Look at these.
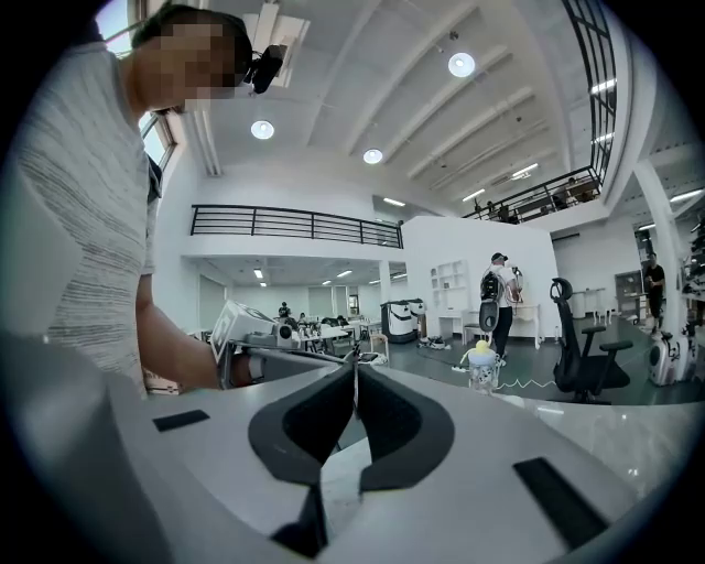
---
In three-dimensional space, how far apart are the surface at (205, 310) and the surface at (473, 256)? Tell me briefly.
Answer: Looks like 6.88 m.
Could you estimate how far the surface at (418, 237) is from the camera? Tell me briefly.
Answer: 4.67 m, roughly.
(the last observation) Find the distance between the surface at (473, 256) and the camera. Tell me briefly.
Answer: Roughly 3.27 m from the viewpoint.
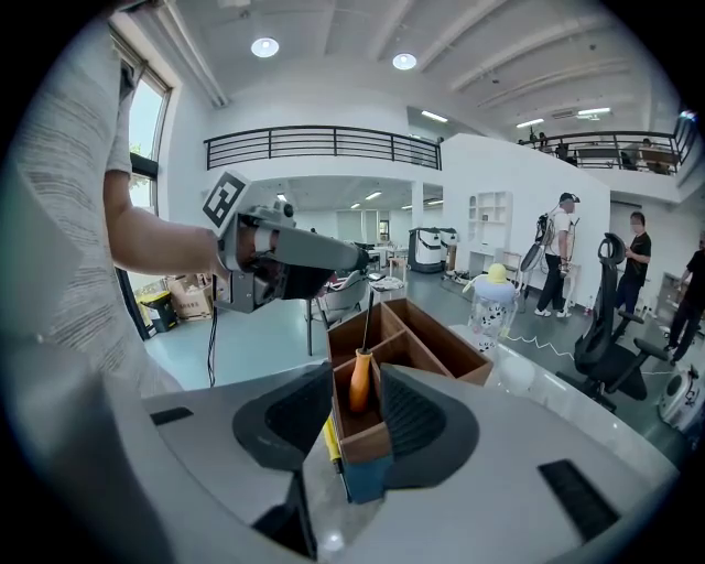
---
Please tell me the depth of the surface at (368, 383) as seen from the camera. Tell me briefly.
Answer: About 0.19 m from the camera.
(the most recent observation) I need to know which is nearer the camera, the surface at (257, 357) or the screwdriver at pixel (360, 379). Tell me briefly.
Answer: Should be the screwdriver at pixel (360, 379).
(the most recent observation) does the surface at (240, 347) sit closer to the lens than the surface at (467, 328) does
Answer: no
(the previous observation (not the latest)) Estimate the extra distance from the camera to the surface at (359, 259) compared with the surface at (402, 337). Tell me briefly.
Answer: by 0.72 m
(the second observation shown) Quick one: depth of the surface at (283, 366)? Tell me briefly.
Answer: Roughly 1.29 m.
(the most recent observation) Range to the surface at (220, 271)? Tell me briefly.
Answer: Looks like 0.16 m.
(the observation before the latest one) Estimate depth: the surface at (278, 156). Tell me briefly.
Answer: 3.83 m, roughly.
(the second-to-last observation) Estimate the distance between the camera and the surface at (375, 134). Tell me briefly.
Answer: Depth: 4.01 m.
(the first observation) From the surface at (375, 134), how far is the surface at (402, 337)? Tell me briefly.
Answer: About 5.82 m, straight-line.
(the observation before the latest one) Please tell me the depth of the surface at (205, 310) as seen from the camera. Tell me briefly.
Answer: Estimated at 3.59 m.
